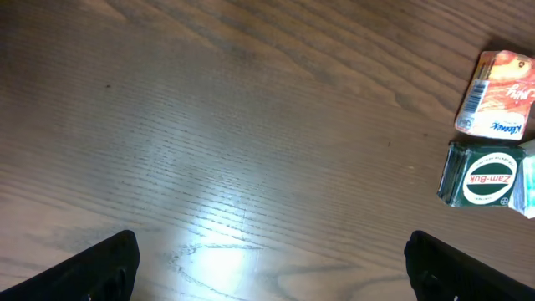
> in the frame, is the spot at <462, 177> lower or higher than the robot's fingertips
In the frame, the spot at <462, 177> appears higher than the robot's fingertips.
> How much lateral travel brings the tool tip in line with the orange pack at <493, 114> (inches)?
Should be 7.9 inches right.
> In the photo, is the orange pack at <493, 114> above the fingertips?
Yes.
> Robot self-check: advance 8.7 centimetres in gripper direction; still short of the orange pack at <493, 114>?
yes
